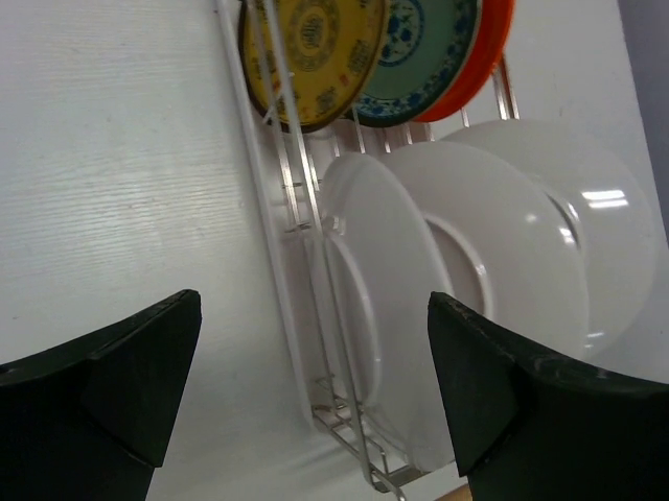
Question: I need to line up with the teal plate at pixel [431, 37]. How far sideways (mm)? Digits only. Use signs: + is left.
Answer: -82

Question: what sideways move puts the gripper in line with the solid orange-red plate at pixel [491, 21] (mm)? Digits only. Count left as positive.
Answer: -116

Question: The gripper must shift which way to line up with the plain white plate at pixel [591, 185], left or right?
Answer: right

Question: Measure how far the yellow patterned plate at pixel [332, 37] is from the gripper's fingertips. I need it in mm. Digits only.
Answer: 219

